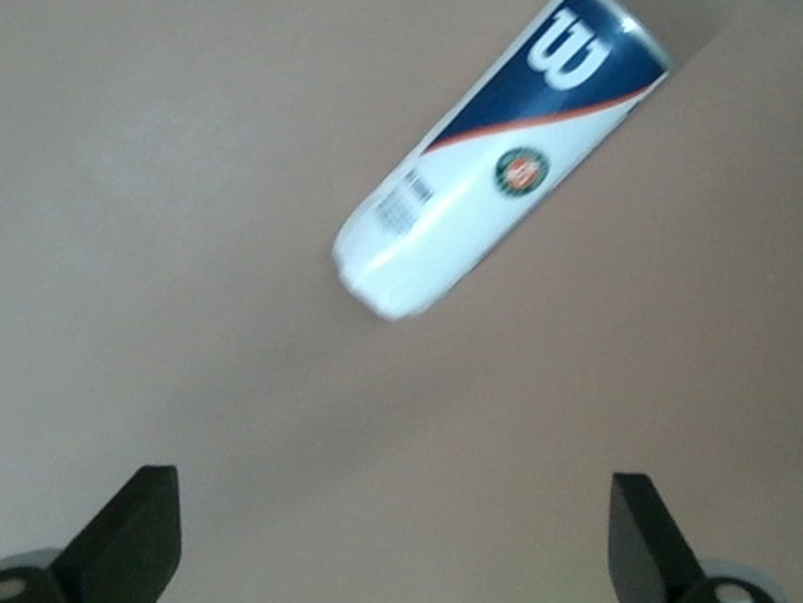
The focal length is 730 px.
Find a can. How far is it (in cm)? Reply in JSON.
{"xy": [583, 61], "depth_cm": 36.2}
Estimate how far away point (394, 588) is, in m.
0.581
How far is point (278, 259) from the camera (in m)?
0.493
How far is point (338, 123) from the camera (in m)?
0.459
